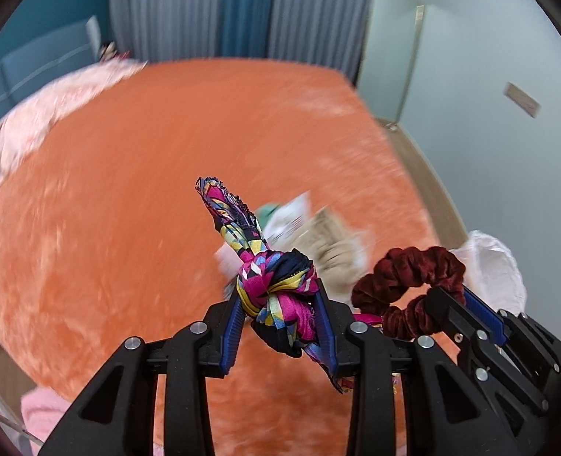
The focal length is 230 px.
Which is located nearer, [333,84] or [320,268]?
[320,268]

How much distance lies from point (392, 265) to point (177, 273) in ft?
0.90

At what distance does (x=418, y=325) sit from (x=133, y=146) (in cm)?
65.8

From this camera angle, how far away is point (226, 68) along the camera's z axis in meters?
0.98

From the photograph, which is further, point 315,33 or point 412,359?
point 315,33

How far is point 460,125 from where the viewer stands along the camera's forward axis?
1.02m

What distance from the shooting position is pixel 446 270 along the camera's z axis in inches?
4.40

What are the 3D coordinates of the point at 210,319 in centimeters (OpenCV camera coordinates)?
(-3.0, 4.0, 9.1)

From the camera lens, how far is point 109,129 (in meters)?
0.54

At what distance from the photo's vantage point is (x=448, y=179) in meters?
1.21

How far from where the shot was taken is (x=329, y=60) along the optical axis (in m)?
1.51

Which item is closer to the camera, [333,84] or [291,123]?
[291,123]

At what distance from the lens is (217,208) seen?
0.16 meters

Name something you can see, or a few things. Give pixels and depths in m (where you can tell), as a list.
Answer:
- pale bag (499,277)
- bright patterned scarf (277,281): 0.102 m
- dark red velvet scrunchie (407,277): 0.124 m
- pale pink quilt (44,107)

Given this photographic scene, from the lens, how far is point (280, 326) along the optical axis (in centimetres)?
10.6

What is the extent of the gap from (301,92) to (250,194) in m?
0.62

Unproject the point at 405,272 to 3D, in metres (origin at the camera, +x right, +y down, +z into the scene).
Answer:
(0.077, 0.028, 0.125)

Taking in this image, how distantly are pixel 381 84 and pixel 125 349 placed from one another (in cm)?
231.8
